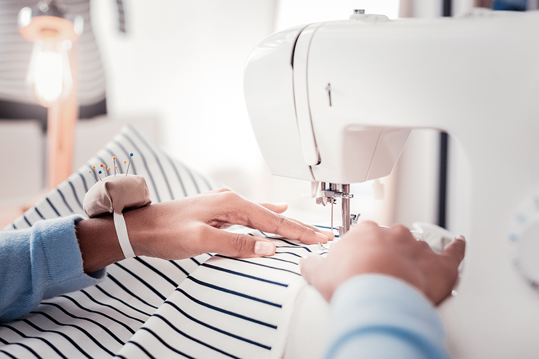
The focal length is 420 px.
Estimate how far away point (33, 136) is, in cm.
104.0
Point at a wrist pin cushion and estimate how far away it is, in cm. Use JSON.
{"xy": [117, 198], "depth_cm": 35.6}
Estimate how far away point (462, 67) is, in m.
0.28
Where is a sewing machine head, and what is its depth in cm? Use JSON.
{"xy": [321, 127], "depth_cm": 34.2}
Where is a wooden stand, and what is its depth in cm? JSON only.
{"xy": [62, 133], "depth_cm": 73.2}
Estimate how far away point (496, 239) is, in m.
0.27
